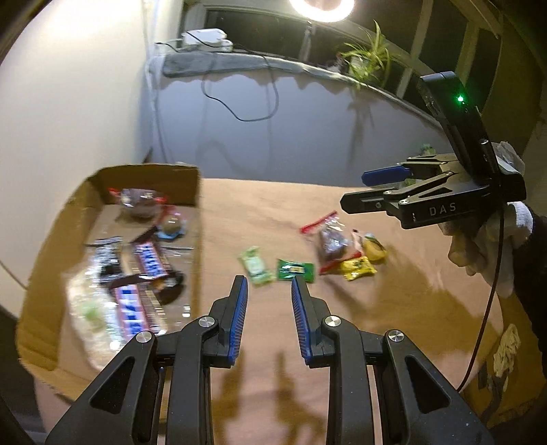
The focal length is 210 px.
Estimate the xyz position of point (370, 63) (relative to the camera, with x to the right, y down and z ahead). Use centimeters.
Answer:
(34.4, -55.6, 48.6)

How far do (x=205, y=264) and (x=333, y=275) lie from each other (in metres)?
0.149

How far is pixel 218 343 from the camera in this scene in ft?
0.232

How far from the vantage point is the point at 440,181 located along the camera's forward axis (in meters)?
0.114

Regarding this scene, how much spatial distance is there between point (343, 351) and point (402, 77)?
192.0cm

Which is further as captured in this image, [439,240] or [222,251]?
[439,240]

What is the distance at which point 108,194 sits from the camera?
0.768 feet

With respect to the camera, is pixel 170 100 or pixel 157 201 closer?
pixel 157 201

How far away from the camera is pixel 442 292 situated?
0.246 metres

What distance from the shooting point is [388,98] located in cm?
59.8

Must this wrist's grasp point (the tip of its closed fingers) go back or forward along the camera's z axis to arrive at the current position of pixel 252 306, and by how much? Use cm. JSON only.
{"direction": "forward", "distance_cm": 6.6}

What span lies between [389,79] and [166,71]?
1586mm

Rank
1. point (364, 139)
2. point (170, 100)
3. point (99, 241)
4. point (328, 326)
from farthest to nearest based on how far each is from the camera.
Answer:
point (364, 139) > point (170, 100) > point (99, 241) > point (328, 326)

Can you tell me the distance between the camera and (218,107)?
0.573 meters

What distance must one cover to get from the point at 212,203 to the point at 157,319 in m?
0.188

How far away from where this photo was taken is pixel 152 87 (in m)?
0.459

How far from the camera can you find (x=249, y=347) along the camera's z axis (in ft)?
0.551

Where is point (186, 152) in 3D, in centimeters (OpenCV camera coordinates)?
(-29.1, -26.4, 66.6)

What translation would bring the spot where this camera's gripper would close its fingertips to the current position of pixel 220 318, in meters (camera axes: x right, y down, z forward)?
(-0.020, 0.004, -0.049)

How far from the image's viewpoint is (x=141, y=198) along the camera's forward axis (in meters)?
0.215

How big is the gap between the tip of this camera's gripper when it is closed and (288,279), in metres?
0.099

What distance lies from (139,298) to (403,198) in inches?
8.01

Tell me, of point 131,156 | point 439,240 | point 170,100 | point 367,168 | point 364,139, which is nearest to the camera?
point 439,240

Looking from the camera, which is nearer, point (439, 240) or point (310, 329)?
point (310, 329)

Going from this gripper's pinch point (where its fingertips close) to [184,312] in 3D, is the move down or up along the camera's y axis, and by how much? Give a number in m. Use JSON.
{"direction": "down", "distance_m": 0.045}

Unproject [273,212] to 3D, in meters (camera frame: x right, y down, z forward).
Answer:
(0.006, -0.021, 0.293)

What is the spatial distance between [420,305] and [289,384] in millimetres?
212
